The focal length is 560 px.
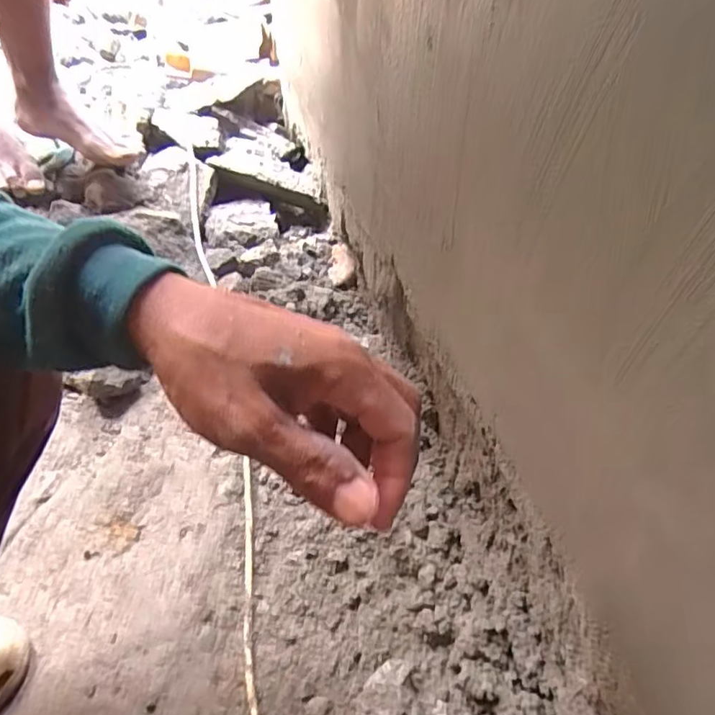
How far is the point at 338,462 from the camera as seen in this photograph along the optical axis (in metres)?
0.243

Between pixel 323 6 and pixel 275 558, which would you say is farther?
pixel 323 6

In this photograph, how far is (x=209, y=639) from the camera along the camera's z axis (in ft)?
1.680

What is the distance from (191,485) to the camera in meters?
0.630

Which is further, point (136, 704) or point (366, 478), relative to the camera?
point (136, 704)

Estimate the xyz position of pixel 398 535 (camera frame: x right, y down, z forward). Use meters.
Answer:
(0.042, 0.179, 0.569)

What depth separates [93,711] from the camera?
0.469 m

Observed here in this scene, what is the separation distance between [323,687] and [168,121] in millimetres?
919

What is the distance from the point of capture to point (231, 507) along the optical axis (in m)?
0.606

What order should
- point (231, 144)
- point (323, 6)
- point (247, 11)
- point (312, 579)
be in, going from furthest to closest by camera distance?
point (231, 144), point (247, 11), point (323, 6), point (312, 579)

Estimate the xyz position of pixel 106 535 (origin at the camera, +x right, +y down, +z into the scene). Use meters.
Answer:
(-0.261, 0.185, 0.599)

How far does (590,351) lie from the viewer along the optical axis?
0.910 metres

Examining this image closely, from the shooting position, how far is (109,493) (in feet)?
2.071

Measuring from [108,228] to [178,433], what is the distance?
0.460m

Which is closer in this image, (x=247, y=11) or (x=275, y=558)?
(x=275, y=558)

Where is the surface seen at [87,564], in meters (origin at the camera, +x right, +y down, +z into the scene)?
(-0.269, 0.207, 0.576)

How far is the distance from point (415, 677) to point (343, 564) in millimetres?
120

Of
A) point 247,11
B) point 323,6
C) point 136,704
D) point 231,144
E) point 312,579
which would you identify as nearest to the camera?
point 136,704

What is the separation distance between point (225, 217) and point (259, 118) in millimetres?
362

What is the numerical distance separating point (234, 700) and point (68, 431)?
1.267ft

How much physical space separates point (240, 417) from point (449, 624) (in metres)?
0.374

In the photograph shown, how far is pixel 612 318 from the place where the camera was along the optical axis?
0.838 meters

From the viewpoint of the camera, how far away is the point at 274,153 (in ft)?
3.393
